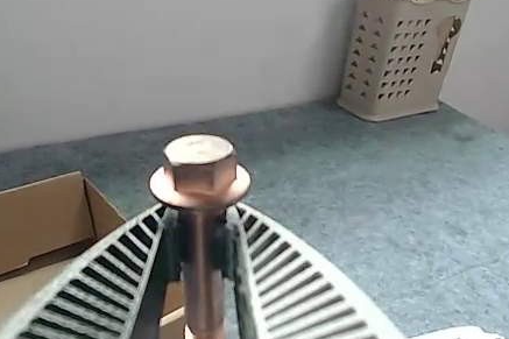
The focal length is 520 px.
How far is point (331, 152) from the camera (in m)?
0.588
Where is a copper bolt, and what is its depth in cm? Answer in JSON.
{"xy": [202, 178], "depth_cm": 11.6}
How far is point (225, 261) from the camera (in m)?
0.122
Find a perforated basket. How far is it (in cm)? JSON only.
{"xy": [403, 39], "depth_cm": 63.6}
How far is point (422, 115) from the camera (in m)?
0.723
